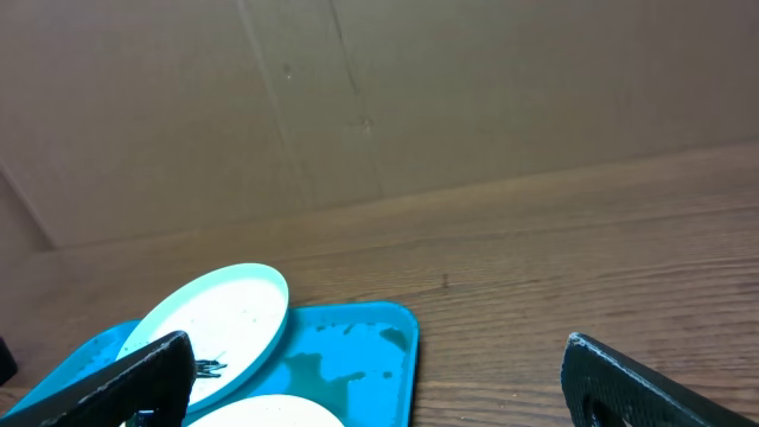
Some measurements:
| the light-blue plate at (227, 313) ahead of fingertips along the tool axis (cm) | 28 |
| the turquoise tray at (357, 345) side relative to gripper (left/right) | left |
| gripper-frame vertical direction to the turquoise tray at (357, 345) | down |
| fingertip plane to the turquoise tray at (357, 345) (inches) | 8 |
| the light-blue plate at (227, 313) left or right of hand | left |
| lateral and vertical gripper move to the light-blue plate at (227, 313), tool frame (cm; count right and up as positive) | -17, -22 |
